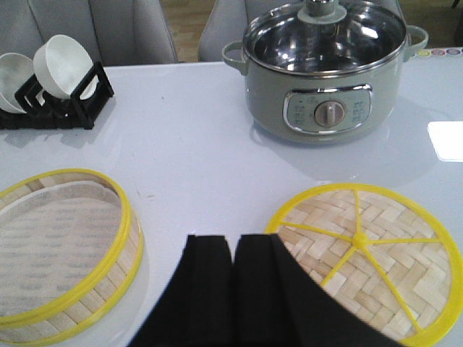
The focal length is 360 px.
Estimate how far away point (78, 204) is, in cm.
50.4
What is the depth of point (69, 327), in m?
0.391
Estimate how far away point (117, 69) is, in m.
0.830
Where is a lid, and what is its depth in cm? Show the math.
Position in the image: (275, 40)
Endpoints: (244, 38), (405, 38)
Apparent span = 405 − 244 = 161 px
Real span ≈ 23.2 cm
Distance from the camera = focal length × real span / apparent span = 360 × 23.2 / 161 = 51.9 cm
